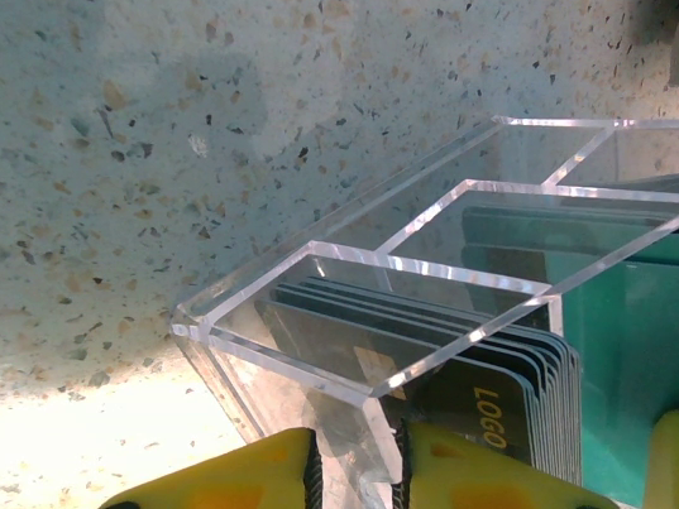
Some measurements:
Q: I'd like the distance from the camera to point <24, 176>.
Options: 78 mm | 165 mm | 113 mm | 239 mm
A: 78 mm
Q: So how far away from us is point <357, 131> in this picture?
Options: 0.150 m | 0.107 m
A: 0.107 m
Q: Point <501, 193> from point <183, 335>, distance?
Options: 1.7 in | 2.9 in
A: 2.9 in
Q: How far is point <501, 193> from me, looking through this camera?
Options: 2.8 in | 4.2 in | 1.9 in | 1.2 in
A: 4.2 in
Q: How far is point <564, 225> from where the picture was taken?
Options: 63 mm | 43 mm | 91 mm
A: 91 mm
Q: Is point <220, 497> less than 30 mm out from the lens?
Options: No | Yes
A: No
